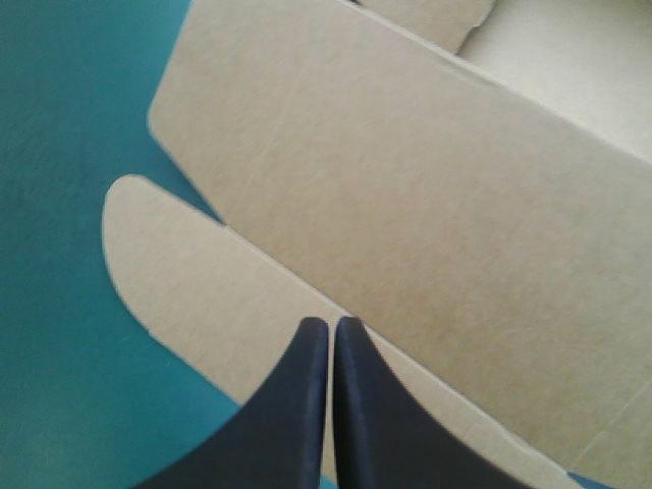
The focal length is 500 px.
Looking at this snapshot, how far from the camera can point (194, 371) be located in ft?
1.18

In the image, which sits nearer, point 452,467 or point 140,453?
point 452,467

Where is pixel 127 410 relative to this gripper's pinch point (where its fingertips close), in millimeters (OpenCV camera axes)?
(-141, 102, 237)

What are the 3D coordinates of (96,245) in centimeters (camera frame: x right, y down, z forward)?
(-17.7, 1.9, 39.3)

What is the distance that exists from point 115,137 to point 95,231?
82 millimetres

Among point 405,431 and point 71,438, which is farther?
point 71,438

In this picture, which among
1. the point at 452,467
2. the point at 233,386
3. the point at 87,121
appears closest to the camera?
the point at 452,467

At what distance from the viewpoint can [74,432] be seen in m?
0.36

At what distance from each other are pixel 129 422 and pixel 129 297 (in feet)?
0.29

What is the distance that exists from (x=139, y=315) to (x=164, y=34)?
24.2cm

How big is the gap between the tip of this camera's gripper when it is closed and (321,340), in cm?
2.0

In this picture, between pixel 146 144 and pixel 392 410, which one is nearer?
pixel 392 410

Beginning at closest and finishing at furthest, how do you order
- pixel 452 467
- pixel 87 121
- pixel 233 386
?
pixel 452 467, pixel 233 386, pixel 87 121

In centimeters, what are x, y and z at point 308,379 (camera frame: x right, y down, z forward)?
(-0.3, 2.8, 8.9)

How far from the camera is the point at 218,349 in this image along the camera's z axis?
360mm

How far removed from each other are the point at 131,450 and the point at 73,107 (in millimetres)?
281

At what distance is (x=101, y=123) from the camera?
1.397 ft

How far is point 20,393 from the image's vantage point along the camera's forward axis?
1.211ft

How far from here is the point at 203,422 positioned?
352 mm

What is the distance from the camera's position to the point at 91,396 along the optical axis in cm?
36.3

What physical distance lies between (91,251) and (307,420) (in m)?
0.36

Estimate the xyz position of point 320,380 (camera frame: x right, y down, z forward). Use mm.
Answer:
(-1, 29, 90)

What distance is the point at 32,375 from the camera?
1.220 ft

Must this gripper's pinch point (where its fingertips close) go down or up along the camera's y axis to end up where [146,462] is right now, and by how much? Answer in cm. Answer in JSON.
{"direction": "down", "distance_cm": 13.5}

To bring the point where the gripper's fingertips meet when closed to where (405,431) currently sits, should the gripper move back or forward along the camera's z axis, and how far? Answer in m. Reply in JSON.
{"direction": "back", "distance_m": 0.049}

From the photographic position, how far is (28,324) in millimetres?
383
